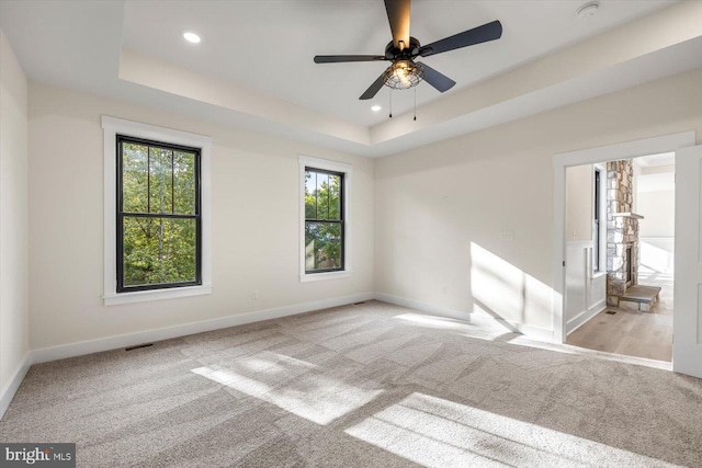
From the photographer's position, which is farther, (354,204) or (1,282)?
(354,204)

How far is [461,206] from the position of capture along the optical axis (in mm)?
4766

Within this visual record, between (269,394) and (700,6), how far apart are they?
14.7ft

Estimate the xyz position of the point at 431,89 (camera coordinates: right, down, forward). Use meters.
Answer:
(0.99, -1.78, 3.86)

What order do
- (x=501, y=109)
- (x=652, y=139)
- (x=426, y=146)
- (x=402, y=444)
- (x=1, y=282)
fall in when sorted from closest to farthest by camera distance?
(x=402, y=444)
(x=1, y=282)
(x=652, y=139)
(x=501, y=109)
(x=426, y=146)

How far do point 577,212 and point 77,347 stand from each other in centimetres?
652

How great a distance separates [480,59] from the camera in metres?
3.25

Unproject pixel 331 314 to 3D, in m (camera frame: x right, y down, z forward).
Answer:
(-0.31, 1.28, 5.00)

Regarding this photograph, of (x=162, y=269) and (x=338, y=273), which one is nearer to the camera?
(x=162, y=269)

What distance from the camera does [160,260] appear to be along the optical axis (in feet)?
12.8

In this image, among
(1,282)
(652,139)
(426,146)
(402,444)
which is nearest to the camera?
(402,444)

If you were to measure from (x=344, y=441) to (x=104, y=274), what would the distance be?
3.14 m

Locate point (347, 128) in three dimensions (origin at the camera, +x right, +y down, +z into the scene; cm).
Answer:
(-6, -168, 500)

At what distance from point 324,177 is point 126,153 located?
2874mm

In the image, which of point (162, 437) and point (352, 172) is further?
point (352, 172)

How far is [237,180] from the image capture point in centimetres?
441

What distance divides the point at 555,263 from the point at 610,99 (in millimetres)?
1878

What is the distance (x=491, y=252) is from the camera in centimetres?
440

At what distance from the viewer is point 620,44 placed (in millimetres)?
2744

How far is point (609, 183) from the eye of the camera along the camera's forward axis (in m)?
5.83

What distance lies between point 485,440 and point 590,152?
3236 millimetres

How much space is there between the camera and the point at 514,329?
13.6 feet

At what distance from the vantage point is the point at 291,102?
169 inches
